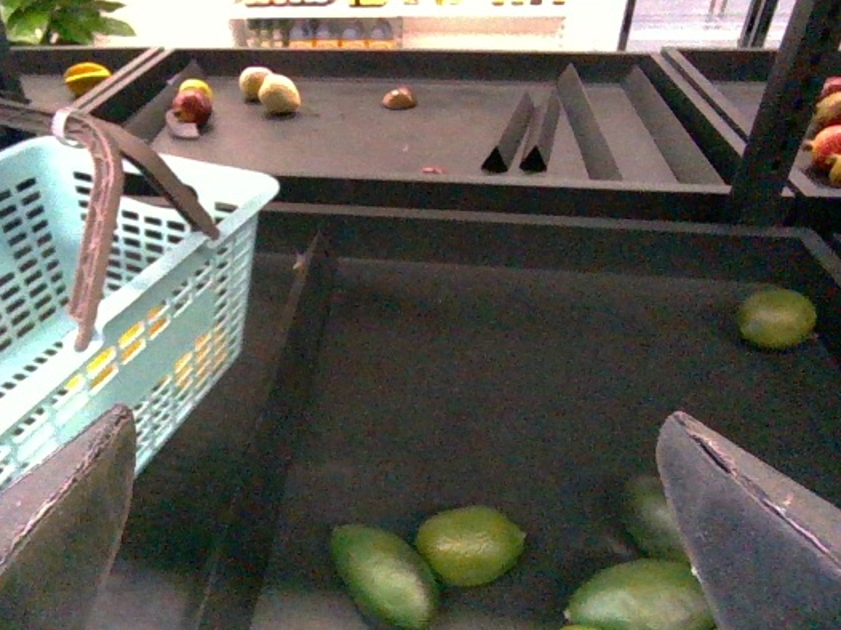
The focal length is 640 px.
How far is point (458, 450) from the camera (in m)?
0.61
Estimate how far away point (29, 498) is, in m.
0.07
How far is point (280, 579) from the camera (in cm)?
49.6
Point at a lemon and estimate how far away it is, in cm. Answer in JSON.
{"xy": [469, 544], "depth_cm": 47.7}
